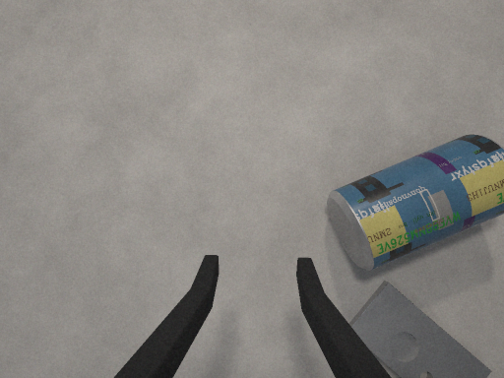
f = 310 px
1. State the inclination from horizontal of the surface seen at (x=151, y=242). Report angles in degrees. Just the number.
0
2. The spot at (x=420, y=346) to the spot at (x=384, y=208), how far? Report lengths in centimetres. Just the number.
12.8
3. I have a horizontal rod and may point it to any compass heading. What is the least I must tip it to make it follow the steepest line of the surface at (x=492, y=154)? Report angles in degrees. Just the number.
22
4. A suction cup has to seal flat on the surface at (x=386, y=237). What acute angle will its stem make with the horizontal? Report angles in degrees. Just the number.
70
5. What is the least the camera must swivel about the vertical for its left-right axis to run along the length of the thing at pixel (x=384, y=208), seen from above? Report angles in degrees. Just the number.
23
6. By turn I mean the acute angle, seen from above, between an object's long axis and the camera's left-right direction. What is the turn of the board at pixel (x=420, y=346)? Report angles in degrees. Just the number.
42
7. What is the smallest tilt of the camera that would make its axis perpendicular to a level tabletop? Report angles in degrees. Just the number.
8
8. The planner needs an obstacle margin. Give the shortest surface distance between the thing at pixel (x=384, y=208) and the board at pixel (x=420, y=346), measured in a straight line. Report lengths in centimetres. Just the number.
2.6
